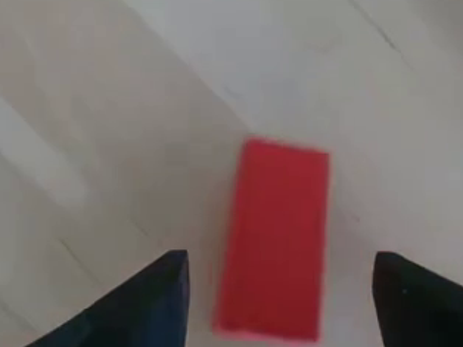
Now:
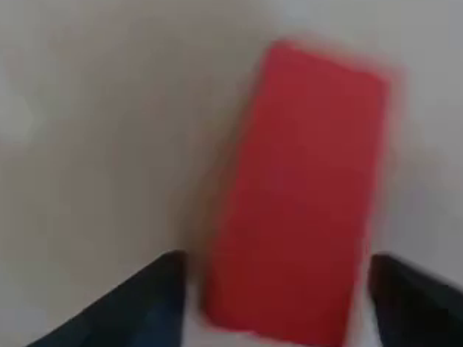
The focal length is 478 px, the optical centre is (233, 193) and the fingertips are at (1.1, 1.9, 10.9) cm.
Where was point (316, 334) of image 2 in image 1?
[296, 327]
